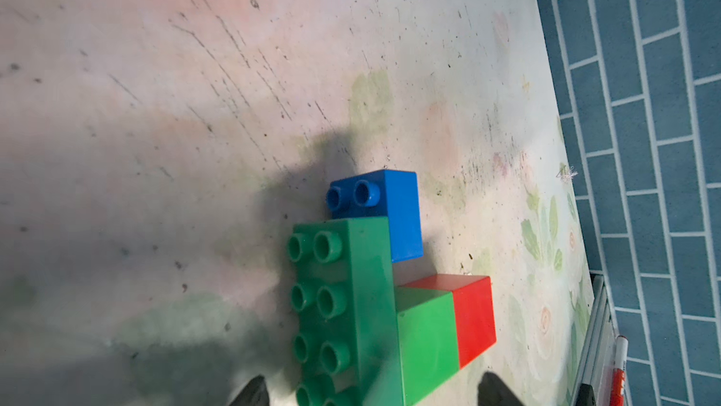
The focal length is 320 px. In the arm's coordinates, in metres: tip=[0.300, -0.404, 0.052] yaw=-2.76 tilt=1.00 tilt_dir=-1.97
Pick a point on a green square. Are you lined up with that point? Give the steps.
Green square: pixel (424, 336)
Going straight down, the gripper lands at: (368, 376)
Error right in the picture ≈ 0.026 m
Error up in the picture ≈ 0.007 m
Picture right, in the arm's axes = (cos(yaw), sin(yaw)) = (cos(-2.76), sin(-2.76)) = (-0.928, -0.372)
Picture up, in the arm's axes = (-sin(yaw), cos(yaw)) = (0.372, -0.928)
Move = error right × picture right + error up × picture up = 0.026 × (-0.928, -0.372) + 0.007 × (0.372, -0.928) = (-0.022, -0.016) m
New position = tip + move = (0.300, -0.404) + (-0.022, -0.016) = (0.278, -0.420) m
Distance to move = √((-0.022)² + (-0.016)²) = 0.027 m
Lined up (within 0.02 m)? 0.027 ≥ 0.02, so no
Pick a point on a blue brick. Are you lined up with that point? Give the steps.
Blue brick: pixel (397, 210)
Going straight down, the gripper lands at: (368, 376)
Error right in the picture ≈ 0.016 m
Error up in the picture ≈ 0.048 m
Picture right, in the arm's axes = (cos(yaw), sin(yaw)) = (cos(-2.76), sin(-2.76)) = (-0.928, -0.372)
Picture up, in the arm's axes = (-sin(yaw), cos(yaw)) = (0.372, -0.928)
Move = error right × picture right + error up × picture up = 0.016 × (-0.928, -0.372) + 0.048 × (0.372, -0.928) = (0.003, -0.050) m
New position = tip + move = (0.300, -0.404) + (0.003, -0.050) = (0.303, -0.454) m
Distance to move = √(0.003² + (-0.050)²) = 0.050 m
Lined up (within 0.02 m)? 0.050 ≥ 0.02, so no
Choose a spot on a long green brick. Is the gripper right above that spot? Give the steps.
Long green brick: pixel (347, 310)
Going straight down, the gripper lands at: (368, 376)
Error right in the picture ≈ -0.006 m
Error up in the picture ≈ 0.019 m
Picture right, in the arm's axes = (cos(yaw), sin(yaw)) = (cos(-2.76), sin(-2.76)) = (-0.928, -0.372)
Picture up, in the arm's axes = (-sin(yaw), cos(yaw)) = (0.372, -0.928)
Move = error right × picture right + error up × picture up = -0.006 × (-0.928, -0.372) + 0.019 × (0.372, -0.928) = (0.013, -0.015) m
New position = tip + move = (0.300, -0.404) + (0.013, -0.015) = (0.313, -0.419) m
Distance to move = √(0.013² + (-0.015)²) = 0.01985 m
Lined up (within 0.02 m)? 0.01985 < 0.02, so yes
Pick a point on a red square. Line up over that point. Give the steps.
Red square: pixel (474, 315)
Going straight down, the gripper lands at: (368, 376)
Error right in the picture ≈ 0.067 m
Error up in the picture ≈ 0.009 m
Picture right, in the arm's axes = (cos(yaw), sin(yaw)) = (cos(-2.76), sin(-2.76)) = (-0.928, -0.372)
Picture up, in the arm's axes = (-sin(yaw), cos(yaw)) = (0.372, -0.928)
Move = error right × picture right + error up × picture up = 0.067 × (-0.928, -0.372) + 0.009 × (0.372, -0.928) = (-0.059, -0.033) m
New position = tip + move = (0.300, -0.404) + (-0.059, -0.033) = (0.241, -0.437) m
Distance to move = √((-0.059)² + (-0.033)²) = 0.068 m
Lined up before moving (within 0.02 m)? 0.068 ≥ 0.02, so no
